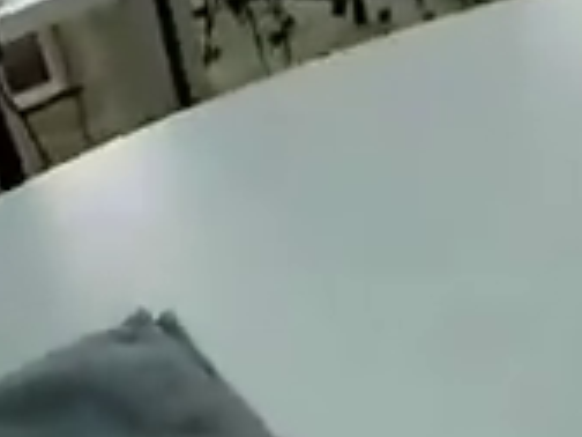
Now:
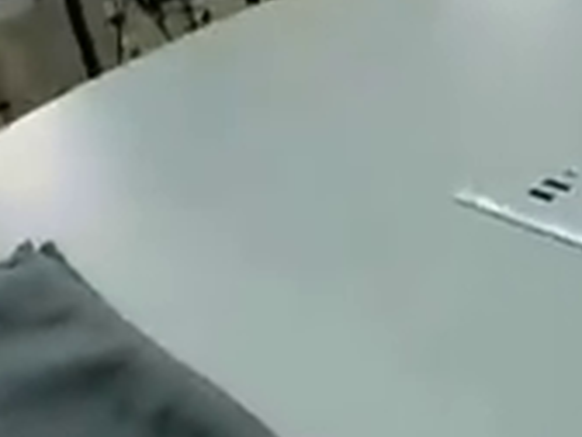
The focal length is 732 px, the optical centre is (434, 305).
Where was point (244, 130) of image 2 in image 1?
[387, 199]
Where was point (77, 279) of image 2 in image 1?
[207, 369]
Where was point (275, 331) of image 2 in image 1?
out of view
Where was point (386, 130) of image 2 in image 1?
[553, 225]
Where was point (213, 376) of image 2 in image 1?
out of view
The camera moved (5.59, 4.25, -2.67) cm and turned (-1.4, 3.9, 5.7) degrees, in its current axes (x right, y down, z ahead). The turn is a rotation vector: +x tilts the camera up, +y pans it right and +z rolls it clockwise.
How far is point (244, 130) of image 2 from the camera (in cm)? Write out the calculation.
In image 1: (387, 199)
Lens distortion: too large to triangulate
Depth: about 42.3 cm
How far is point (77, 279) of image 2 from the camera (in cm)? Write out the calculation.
In image 1: (207, 369)
Lens distortion: too large to triangulate
Depth: about 31.7 cm
